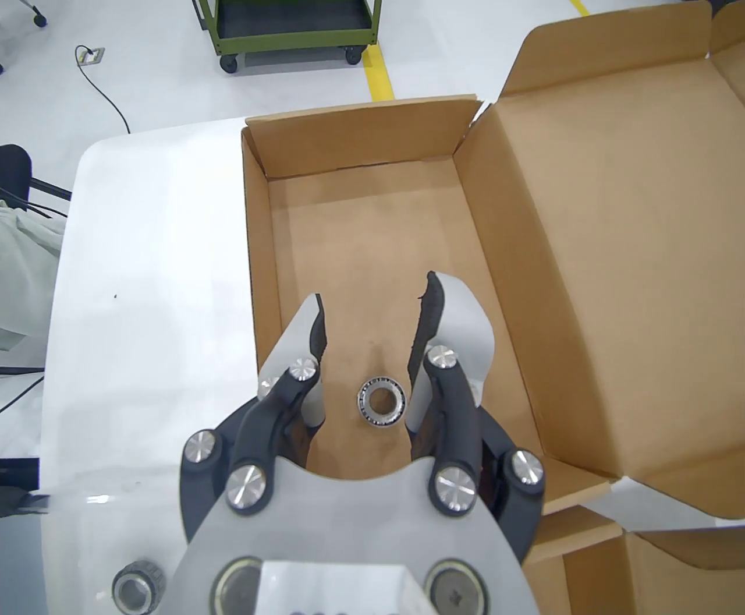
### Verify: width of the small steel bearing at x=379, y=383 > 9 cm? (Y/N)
N

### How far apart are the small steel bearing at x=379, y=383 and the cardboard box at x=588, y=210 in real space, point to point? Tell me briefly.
Best guess: 20.3 cm.

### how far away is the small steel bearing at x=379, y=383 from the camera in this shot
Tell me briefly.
Maybe 21.7 cm.

